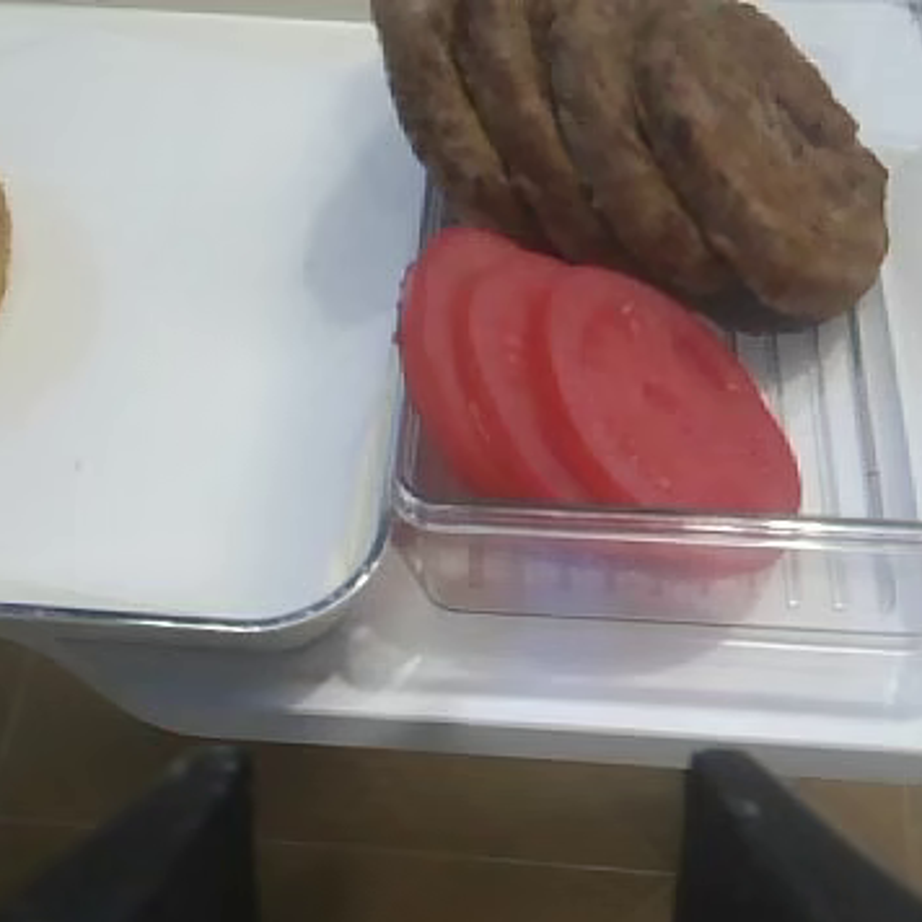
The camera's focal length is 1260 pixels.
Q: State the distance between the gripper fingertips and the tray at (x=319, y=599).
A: I estimate 0.154 meters.
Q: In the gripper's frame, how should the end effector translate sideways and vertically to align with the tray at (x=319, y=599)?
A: It's 0.032 meters left and 0.035 meters down.
